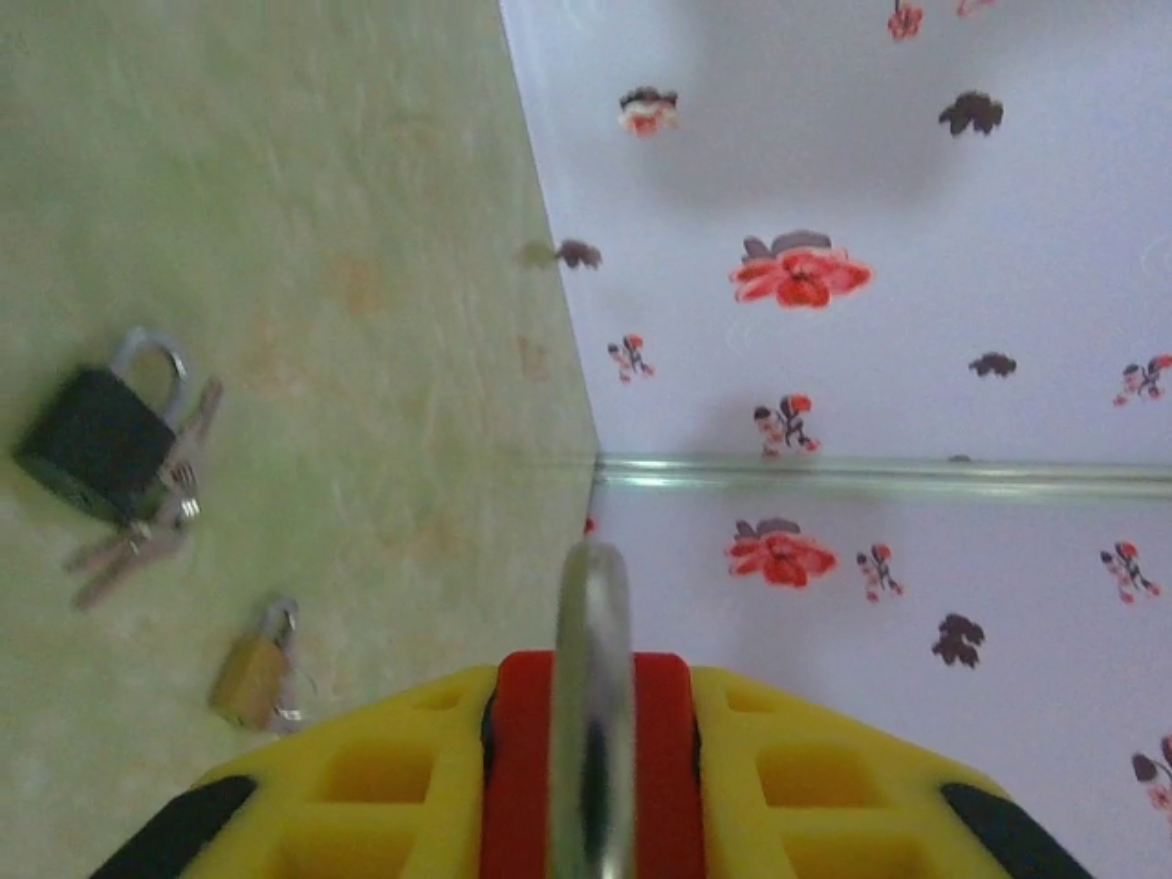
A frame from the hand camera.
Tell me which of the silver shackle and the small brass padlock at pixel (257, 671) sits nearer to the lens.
silver shackle
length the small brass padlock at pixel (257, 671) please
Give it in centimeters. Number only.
4.6
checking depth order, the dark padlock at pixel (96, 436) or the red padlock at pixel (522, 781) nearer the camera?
red padlock
